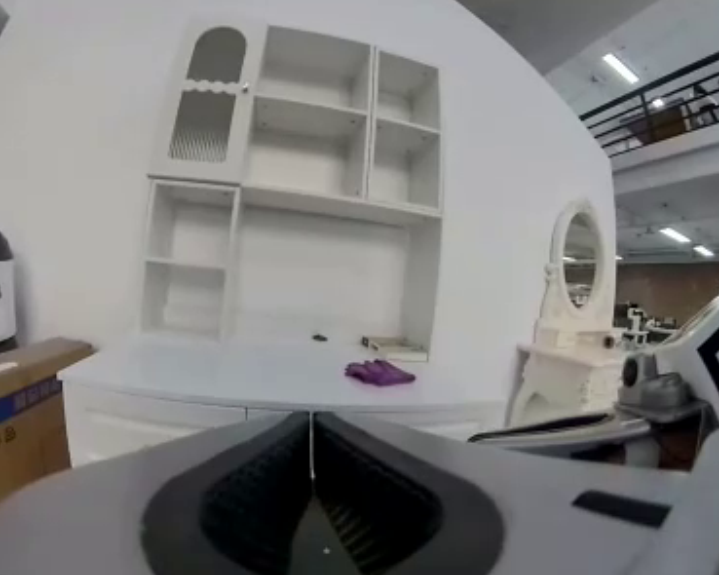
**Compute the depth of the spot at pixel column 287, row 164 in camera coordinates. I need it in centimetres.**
About 106.4 cm.

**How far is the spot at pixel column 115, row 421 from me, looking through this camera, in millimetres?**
It's about 424 mm away.

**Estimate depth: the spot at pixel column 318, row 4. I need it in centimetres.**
That's 106.0 cm.

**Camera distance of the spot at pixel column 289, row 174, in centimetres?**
107.0 cm from the camera.

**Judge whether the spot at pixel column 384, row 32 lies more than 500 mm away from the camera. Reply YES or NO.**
YES.

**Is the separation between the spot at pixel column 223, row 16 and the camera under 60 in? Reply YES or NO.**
YES.

